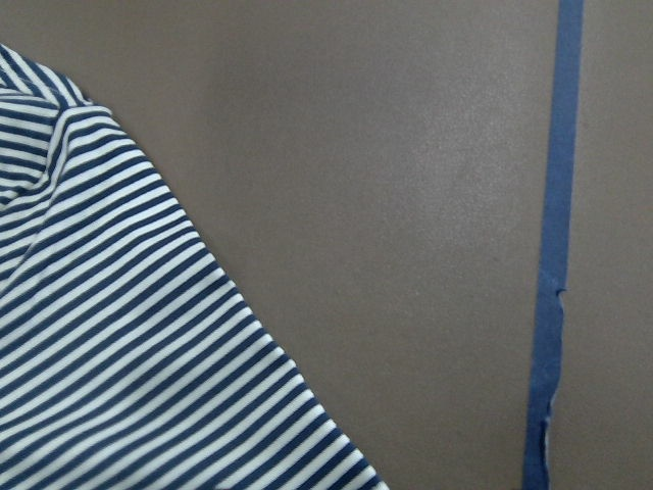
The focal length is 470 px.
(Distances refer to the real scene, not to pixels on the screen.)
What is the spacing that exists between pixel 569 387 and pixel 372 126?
121mm

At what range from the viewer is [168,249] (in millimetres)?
176

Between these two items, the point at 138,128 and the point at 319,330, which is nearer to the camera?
the point at 319,330

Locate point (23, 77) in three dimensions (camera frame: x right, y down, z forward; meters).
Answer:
(-0.131, -0.072, 0.202)

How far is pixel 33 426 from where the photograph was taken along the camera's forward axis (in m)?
0.162

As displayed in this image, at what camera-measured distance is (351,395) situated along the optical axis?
16.5cm

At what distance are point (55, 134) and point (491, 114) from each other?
0.567ft

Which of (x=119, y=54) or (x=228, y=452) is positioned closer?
(x=228, y=452)

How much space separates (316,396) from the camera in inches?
6.53

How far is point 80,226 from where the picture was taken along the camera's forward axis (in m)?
0.177

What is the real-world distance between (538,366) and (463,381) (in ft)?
0.087

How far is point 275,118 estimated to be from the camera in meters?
0.196

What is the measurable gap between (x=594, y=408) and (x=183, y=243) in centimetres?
15.6

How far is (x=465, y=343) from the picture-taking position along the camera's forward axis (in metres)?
0.168

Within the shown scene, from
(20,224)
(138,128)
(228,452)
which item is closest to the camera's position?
(228,452)

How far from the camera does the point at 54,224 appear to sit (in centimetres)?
17.6

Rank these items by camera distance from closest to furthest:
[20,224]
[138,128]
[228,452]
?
[228,452] → [20,224] → [138,128]

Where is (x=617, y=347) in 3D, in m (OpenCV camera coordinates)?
(0.101, 0.036, 0.164)

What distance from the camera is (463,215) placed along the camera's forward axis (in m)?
0.180

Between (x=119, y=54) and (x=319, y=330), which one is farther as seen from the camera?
(x=119, y=54)

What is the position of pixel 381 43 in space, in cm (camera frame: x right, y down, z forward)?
(2.3, -8.6, 20.3)

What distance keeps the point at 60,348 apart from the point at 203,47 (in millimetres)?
136

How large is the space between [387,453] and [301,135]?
0.124 metres
